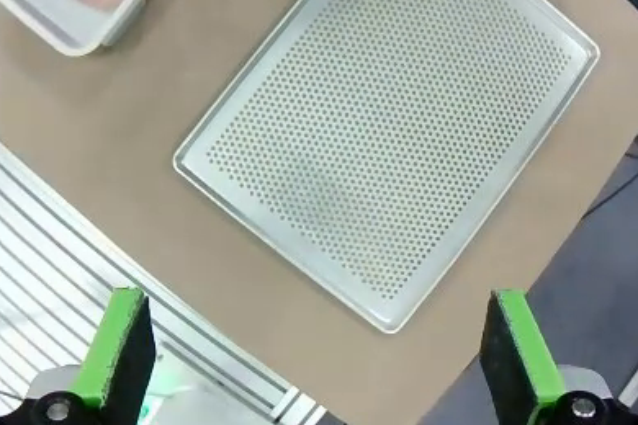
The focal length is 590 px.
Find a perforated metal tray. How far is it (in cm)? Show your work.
Pixel: (386, 115)
Edges: (281, 22), (501, 196)
Size in the image = √((501 − 281)² + (196 − 22)²) = 280 px
Actual size ≈ 30.8 cm
Distance = focal length × actual size / size in the image = 590 × 30.8 / 280 = 64.9 cm
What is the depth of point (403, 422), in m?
0.623
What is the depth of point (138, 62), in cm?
63.4
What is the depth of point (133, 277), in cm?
75.5
